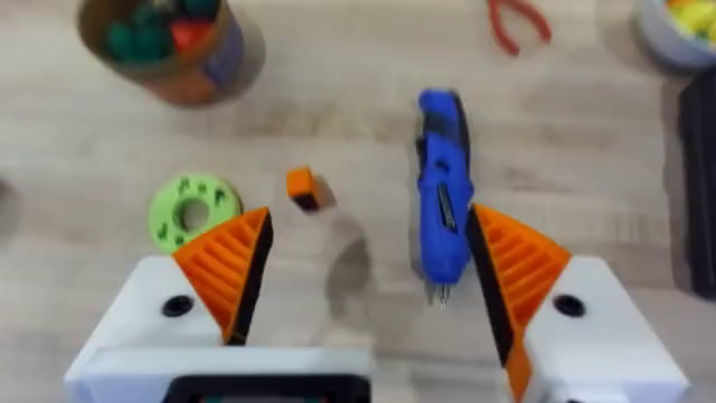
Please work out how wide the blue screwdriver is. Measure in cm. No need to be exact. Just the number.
5

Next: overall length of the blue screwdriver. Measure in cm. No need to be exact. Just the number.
21

